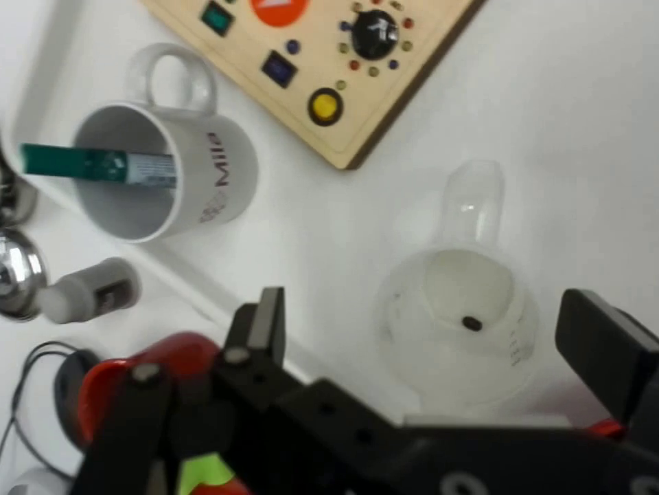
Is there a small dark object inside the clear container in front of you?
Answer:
Yes, there is.
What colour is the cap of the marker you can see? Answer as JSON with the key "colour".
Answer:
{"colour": "green"}
What's the range from the camera to the point at 205,68?
Answer:
34.7 cm
For this photo, is the jug located at 461,350 or the point at 132,295 closer to the camera?
Answer:
The jug located at 461,350
I'd like the distance from the camera to the point at 338,196.
Answer:
34.9 cm
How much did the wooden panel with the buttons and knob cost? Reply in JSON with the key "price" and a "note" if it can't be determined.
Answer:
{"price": null, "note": "The price can't be told from the photo."}
